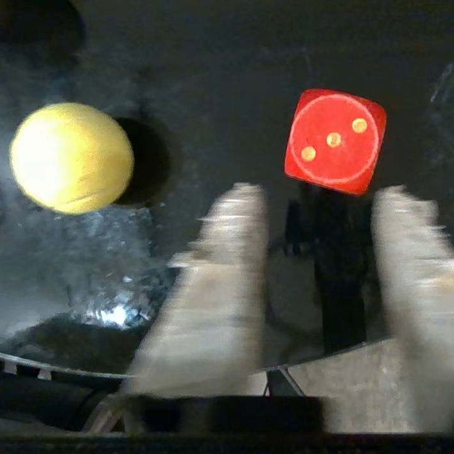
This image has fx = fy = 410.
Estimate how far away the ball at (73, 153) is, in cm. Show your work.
True size ≈ 6.6 cm
Edge pixels: (51, 209), (92, 107)
Size in pixels = √((92 - 51)² + (209 - 107)²) = 110 px
Depth = focal length · true size / size in pixels = 410 · 6.6 / 110 = 24.6 cm
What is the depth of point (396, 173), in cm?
26.6
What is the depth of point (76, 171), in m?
0.23
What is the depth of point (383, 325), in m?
0.27
